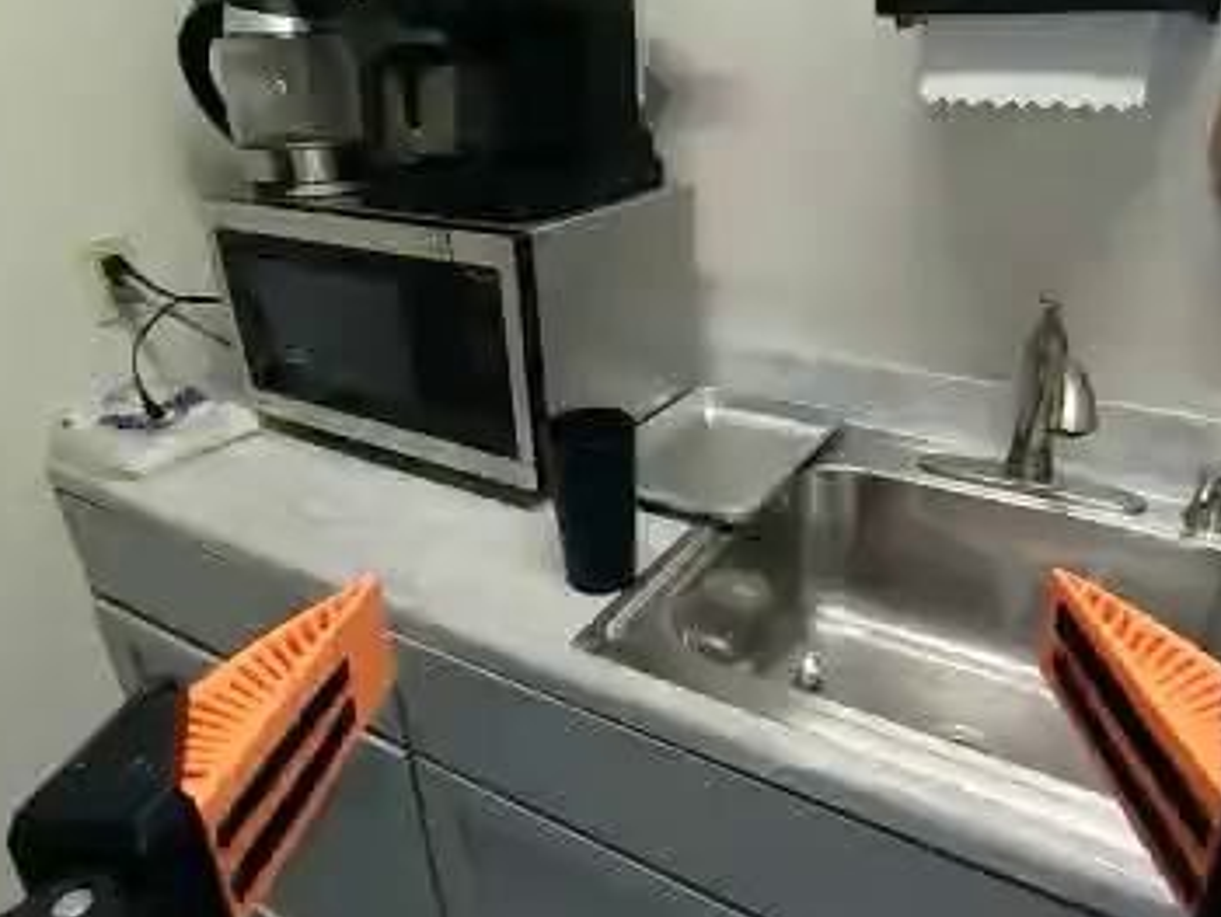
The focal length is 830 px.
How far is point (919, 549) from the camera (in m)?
0.970
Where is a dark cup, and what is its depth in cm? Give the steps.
Position in the image: (594, 441)
Edges: (590, 409), (597, 590)
Span in pixels = sqrt((597 - 590)**2 + (590 - 409)**2) = 181 px
Actual span ~ 16.5 cm
Depth = focal length * actual span / span in pixels = 830 * 16.5 / 181 = 75.7 cm
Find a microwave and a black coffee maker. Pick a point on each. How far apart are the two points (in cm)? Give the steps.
Microwave: pixel (423, 339), depth ~ 87.1 cm
Black coffee maker: pixel (493, 33), depth ~ 82.6 cm
Gap in the image plane ~ 31.5 cm
Depth gap = 87.1 - 82.6 = 4.5 cm
Straight-line distance = sqrt(gap in the image plane**2 + depth gap**2) = sqrt(31.5**2 + 4.5**2) = 31.8 cm
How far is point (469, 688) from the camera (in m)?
0.740
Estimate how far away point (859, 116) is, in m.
0.978
